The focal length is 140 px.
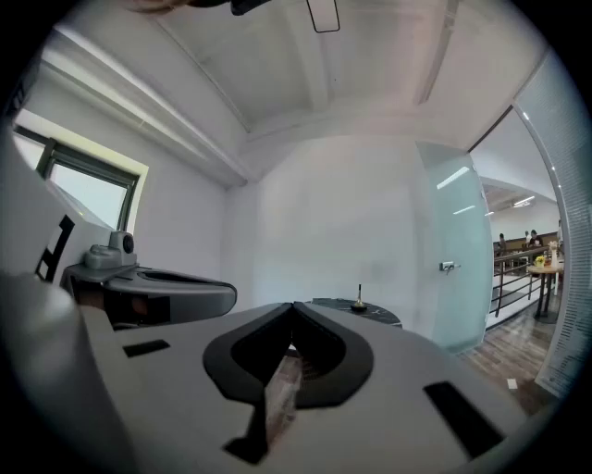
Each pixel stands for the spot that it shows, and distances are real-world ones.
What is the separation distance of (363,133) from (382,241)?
127.2 cm

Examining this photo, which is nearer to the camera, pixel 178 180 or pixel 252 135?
pixel 178 180

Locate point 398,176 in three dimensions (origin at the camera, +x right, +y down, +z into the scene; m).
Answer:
(1.055, -0.607, 1.194)

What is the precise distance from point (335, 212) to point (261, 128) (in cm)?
194.8

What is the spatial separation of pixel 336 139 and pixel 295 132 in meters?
0.667

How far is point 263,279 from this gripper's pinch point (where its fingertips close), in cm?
147.5

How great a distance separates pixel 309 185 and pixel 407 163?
111.8cm

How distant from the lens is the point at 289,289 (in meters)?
1.370

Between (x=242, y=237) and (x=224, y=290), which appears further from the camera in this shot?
(x=242, y=237)

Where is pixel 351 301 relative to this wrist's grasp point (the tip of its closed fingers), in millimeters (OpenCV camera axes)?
(499, 542, 1030)

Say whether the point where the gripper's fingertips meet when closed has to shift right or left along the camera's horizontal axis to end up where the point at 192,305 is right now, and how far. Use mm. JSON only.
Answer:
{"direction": "left", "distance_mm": 71}

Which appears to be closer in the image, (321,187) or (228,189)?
(321,187)

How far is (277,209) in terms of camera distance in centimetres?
152.9

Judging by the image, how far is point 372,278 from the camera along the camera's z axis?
1.165m

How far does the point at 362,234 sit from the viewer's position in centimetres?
124.5

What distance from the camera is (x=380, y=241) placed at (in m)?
1.188

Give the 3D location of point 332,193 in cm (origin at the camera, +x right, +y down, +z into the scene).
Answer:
(37.3, -43.2, 137.6)

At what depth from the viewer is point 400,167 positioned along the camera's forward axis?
1.194 meters

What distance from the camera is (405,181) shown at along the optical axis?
116.6 cm

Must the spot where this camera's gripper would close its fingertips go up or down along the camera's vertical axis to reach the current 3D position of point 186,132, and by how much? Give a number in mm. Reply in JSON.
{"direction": "up", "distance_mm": 918}

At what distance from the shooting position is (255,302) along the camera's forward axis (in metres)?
1.464

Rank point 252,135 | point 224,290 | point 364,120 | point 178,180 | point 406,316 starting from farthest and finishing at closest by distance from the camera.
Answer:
point 252,135 > point 364,120 > point 178,180 > point 406,316 > point 224,290

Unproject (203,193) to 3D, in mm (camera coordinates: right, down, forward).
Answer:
(-1123, -507, 1465)

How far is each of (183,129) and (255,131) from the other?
4.967 ft

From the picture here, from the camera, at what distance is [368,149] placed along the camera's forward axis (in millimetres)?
1314

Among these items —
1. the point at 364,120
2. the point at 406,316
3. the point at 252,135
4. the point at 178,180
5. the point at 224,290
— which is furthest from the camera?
the point at 252,135

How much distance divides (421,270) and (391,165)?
1107 millimetres
